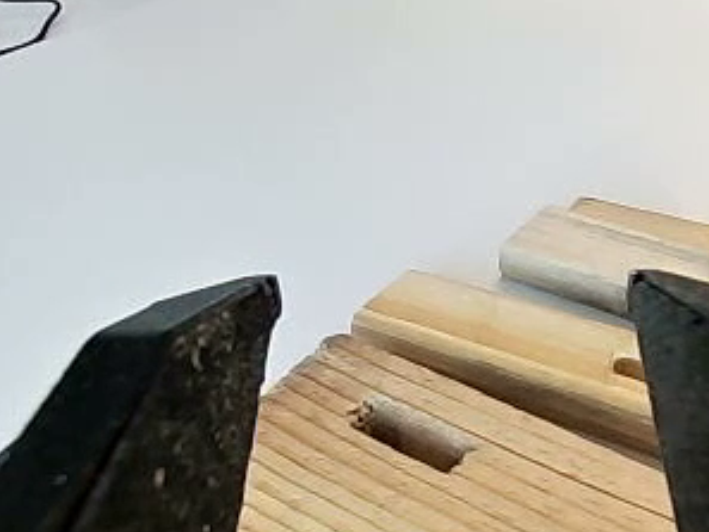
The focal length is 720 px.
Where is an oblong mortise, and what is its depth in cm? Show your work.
Location: (380, 416)
Edge pixels: (358, 405), (461, 457)
Span in the image = sqrt((461 - 358)**2 + (457 - 405)**2) = 115 px
True span ~ 3.7 cm
Distance = focal length * true span / span in the image = 720 * 3.7 / 115 = 23.2 cm
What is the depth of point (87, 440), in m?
0.061
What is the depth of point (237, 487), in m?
0.085
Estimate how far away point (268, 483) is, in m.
0.210
